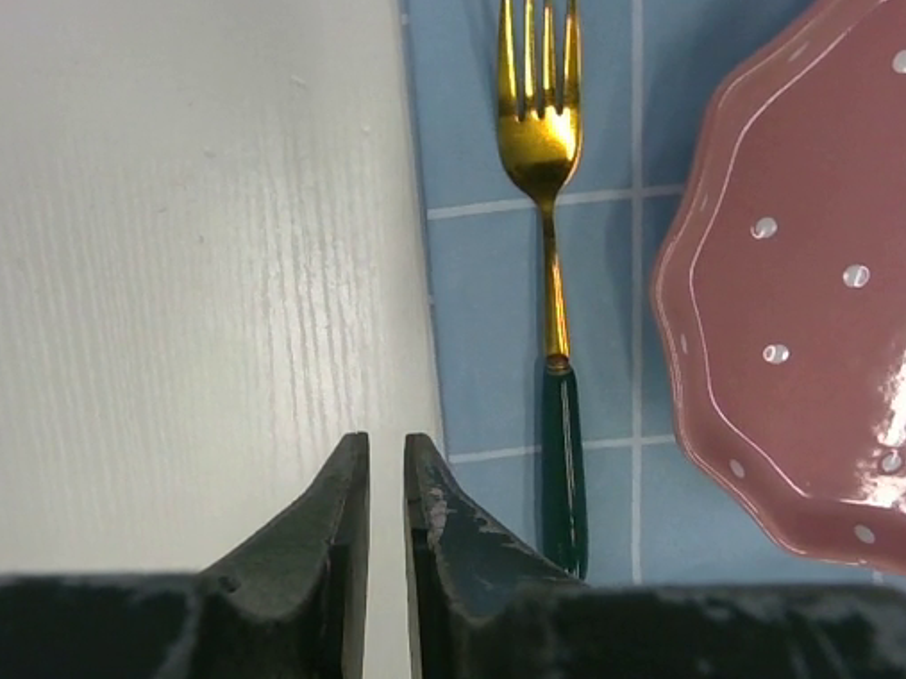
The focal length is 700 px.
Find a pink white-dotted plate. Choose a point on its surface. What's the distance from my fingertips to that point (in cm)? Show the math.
Where the fingertips would meet: pixel (384, 446), depth: about 14.9 cm
Pink white-dotted plate: pixel (806, 268), depth: about 20.4 cm
Ahead = object depth - fingertip depth = 20.4 - 14.9 = 5.5 cm
Right of the fingertips: about 12.4 cm
Down from the fingertips: about -4.5 cm
Distance = sqrt(ahead^2 + right^2 + down^2) = sqrt(5.5^2 + 12.4^2 + (-4.5)^2) = 14.3 cm
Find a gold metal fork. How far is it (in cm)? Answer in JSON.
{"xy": [540, 125], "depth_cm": 19.9}
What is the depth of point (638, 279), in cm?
21.6
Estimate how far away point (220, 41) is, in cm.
20.0
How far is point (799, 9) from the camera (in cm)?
19.0
